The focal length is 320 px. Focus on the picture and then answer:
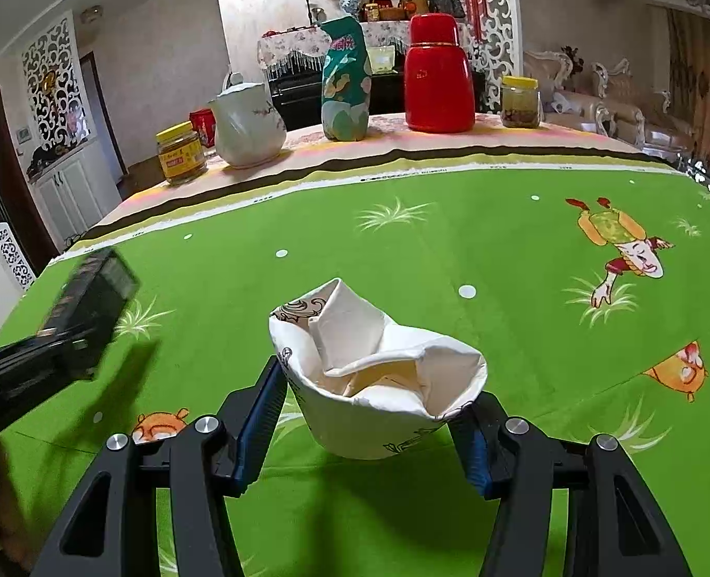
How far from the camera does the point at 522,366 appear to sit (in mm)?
156

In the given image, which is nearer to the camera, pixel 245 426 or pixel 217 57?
pixel 245 426

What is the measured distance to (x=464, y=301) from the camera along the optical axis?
7.91 inches

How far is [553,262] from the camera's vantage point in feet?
0.711

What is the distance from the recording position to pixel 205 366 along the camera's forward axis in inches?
7.36

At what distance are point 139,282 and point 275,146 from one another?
0.328 m

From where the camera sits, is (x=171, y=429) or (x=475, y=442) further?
(x=171, y=429)

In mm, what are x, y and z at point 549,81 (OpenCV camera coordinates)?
(1838, -1958, 2138)

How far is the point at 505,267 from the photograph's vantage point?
220 mm

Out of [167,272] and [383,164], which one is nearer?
[167,272]

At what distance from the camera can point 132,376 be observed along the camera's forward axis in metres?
0.184

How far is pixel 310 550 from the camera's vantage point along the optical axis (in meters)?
0.101

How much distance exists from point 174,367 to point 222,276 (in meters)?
0.098

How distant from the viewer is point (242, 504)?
11.9 cm

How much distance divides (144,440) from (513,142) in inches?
23.59

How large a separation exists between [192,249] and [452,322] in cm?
26.9

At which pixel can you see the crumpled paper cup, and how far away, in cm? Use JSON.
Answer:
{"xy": [375, 383], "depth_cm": 8.8}

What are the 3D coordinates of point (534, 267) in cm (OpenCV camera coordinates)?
(13.6, -1.5, 21.5)
